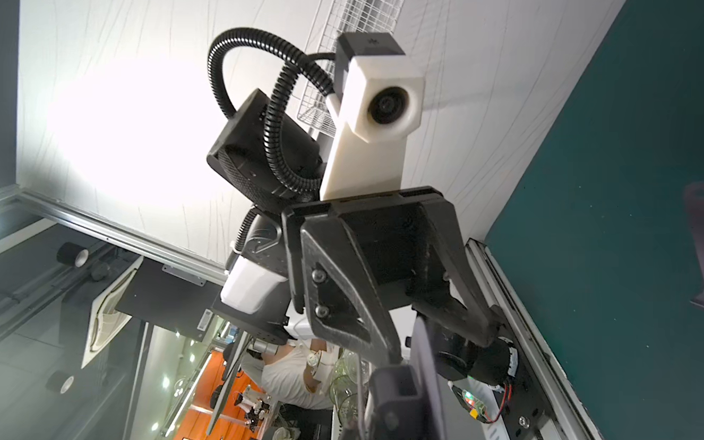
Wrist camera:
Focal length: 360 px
Pixel [386, 52] — depth?
1: 18 cm
2: 9 cm
1: 18 cm
camera to pixel [579, 436] distance pls
1: 17 cm
2: 34 cm
2: 34 cm
Looking at this photo, what's the depth of pixel [659, 17]?
1: 20 cm
2: 30 cm
3: 47 cm
3: 47 cm
Depth of pixel [670, 204] from the viewer?
1: 16 cm
2: 35 cm
3: 24 cm
2: 35 cm
Find the distance between pixel [108, 191] and the camera.
1: 37 cm
2: 80 cm
2: 80 cm
dist pixel [579, 436] to pixel [659, 17]?
1: 50 cm
2: 32 cm
1: 50 cm
